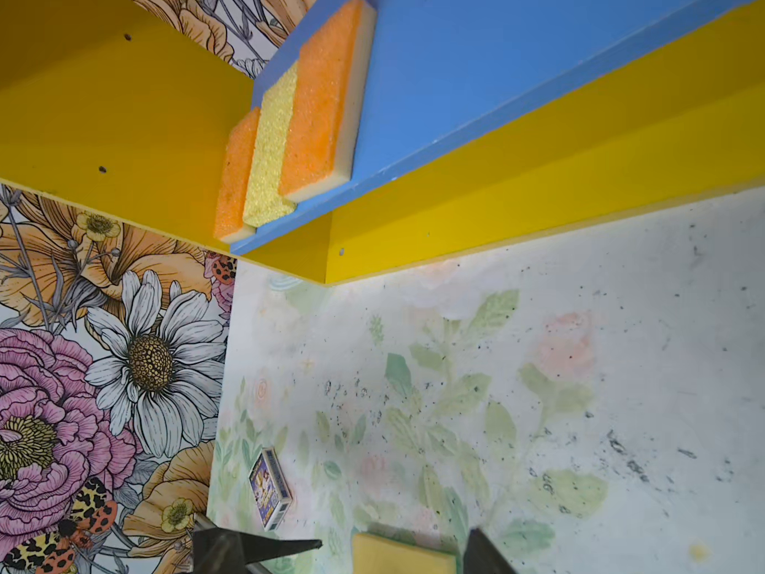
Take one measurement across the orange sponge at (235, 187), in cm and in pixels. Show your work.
Actual size ≈ 12.3 cm
Opposite edges: (233, 241), (239, 122)
Size in the image = √((239 − 233)² + (241 − 122)²) = 119 px
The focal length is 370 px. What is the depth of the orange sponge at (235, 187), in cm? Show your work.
Distance from the camera = focal length × actual size ÷ size in the image = 370 × 12.3 ÷ 119 = 38.2 cm
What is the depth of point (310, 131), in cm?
26.4
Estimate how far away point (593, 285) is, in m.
0.258
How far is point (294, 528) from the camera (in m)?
0.489
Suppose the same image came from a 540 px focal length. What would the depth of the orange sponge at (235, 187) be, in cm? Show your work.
Distance from the camera = focal length × actual size ÷ size in the image = 540 × 12.3 ÷ 119 = 55.8 cm
